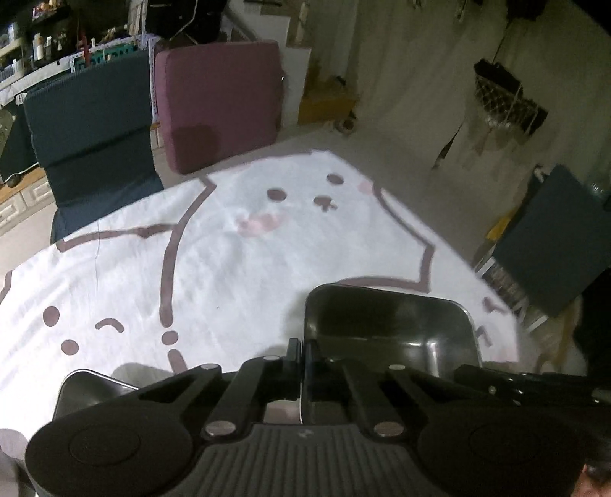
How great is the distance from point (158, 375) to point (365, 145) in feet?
7.601

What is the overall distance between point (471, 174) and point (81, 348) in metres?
2.308

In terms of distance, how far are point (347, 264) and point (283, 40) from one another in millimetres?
1961

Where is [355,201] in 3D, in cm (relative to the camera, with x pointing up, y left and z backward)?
(9.5, -6.1, -33.6)

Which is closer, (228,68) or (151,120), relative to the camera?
(151,120)

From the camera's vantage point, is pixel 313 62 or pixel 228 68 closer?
pixel 228 68

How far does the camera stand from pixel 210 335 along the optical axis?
0.210 metres

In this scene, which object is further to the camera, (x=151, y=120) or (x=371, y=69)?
(x=371, y=69)

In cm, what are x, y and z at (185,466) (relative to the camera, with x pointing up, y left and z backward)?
(-3.8, 2.4, -4.5)

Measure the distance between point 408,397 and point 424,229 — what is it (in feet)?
0.965

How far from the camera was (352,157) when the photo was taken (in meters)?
1.932

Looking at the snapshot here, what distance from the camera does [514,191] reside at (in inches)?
60.14

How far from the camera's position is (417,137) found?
2040 mm

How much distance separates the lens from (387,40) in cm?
170.3

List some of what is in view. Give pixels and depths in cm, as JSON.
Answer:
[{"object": "white cat-print tablecloth", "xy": [229, 268], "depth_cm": 24.9}, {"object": "square steel bowl", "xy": [390, 329], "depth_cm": 21.1}, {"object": "maroon chair", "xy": [222, 103], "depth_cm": 136.5}, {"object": "dark teal chair", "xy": [92, 126], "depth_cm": 54.8}]

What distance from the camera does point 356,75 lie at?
2172mm

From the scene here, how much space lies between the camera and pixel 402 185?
183.8cm

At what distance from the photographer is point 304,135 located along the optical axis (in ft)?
6.615
